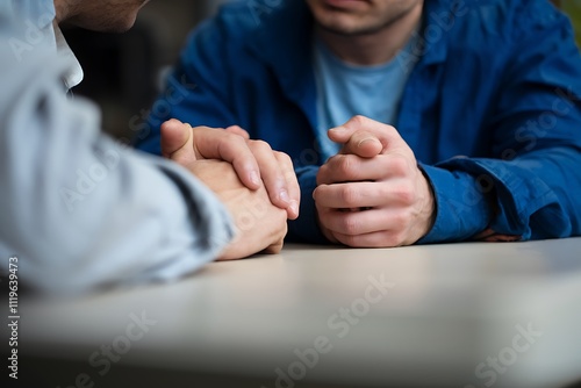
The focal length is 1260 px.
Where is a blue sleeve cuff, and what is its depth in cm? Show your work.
Position in the image: (457, 206)
Endpoints: (452, 171), (460, 239)
Span in pixels = sqrt((460 - 452)^2 + (239 - 171)^2) = 68 px
Physical span ≈ 7.3 cm
Depth = focal length * physical span / span in pixels = 1260 * 7.3 / 68 = 135.3 cm
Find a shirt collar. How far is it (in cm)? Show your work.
Position in the image: (70, 56)
Endpoints: (56, 26), (76, 85)
Span in pixels = sqrt((76 - 56)^2 + (85 - 26)^2) = 62 px
Physical span ≈ 6.1 cm
Depth = focal length * physical span / span in pixels = 1260 * 6.1 / 62 = 124.0 cm
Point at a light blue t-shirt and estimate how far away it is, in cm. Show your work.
Position in the image: (354, 92)
Endpoints: (317, 110), (408, 66)
Span in pixels = sqrt((408 - 317)^2 + (110 - 66)^2) = 101 px
Physical span ≈ 14.1 cm
Depth = focal length * physical span / span in pixels = 1260 * 14.1 / 101 = 175.9 cm
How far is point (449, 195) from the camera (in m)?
1.329
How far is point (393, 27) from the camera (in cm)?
175.3
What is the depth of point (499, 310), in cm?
85.1
